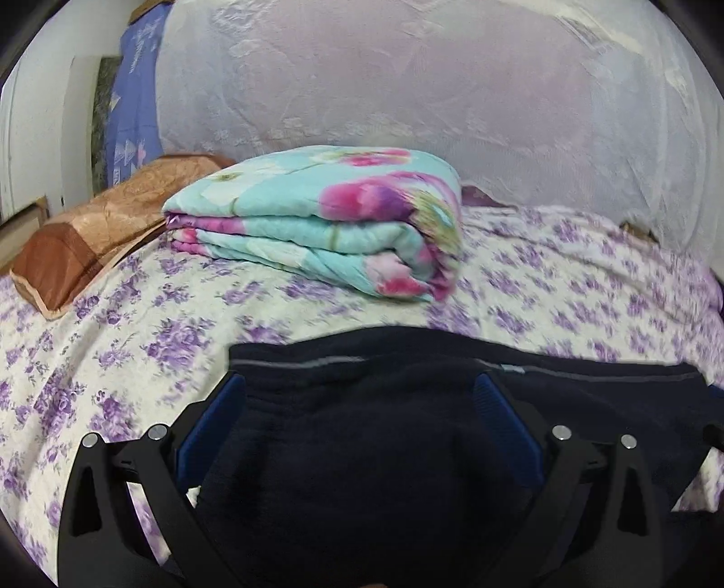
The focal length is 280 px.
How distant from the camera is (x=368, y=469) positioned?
13.5cm

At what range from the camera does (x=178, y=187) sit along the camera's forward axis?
45.7 cm

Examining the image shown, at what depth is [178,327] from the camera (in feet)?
0.737

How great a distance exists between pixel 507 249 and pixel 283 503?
51.9cm

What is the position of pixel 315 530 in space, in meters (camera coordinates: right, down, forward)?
(-0.022, 0.118, 0.103)

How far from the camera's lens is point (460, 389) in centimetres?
18.8

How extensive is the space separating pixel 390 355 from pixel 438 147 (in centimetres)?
55.8

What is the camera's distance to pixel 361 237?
0.288m

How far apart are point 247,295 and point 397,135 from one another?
51.7cm

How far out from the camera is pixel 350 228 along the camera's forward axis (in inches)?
11.53

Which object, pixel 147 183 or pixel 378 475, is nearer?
pixel 378 475

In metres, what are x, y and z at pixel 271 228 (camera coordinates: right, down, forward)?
(-0.105, -0.083, 0.316)

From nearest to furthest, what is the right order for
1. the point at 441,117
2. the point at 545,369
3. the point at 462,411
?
the point at 462,411 → the point at 545,369 → the point at 441,117

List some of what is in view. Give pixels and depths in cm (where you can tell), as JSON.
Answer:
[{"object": "pants", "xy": [362, 452], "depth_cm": 14.4}, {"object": "white lace net", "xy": [430, 82]}, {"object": "brown pillow", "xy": [90, 235]}]

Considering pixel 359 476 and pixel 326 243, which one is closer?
pixel 359 476

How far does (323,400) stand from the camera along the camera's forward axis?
17.3 centimetres

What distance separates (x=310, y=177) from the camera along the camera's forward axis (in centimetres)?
33.3

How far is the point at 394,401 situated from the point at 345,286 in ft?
0.521
